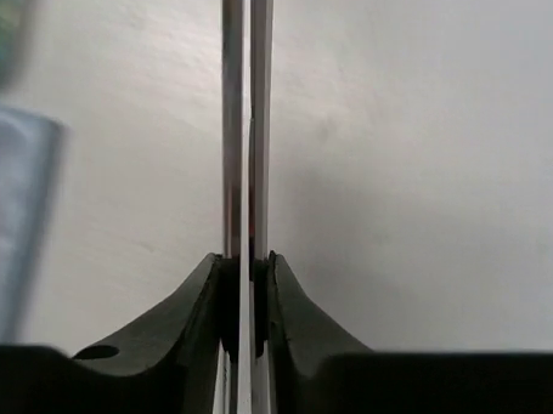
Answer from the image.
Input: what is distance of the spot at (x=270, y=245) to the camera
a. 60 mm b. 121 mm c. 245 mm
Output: c. 245 mm
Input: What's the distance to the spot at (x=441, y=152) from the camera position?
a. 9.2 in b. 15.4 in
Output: a. 9.2 in
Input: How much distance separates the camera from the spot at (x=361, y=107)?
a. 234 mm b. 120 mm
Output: a. 234 mm
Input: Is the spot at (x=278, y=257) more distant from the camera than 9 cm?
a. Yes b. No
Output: a. Yes
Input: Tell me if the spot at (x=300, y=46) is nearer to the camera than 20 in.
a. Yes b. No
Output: a. Yes
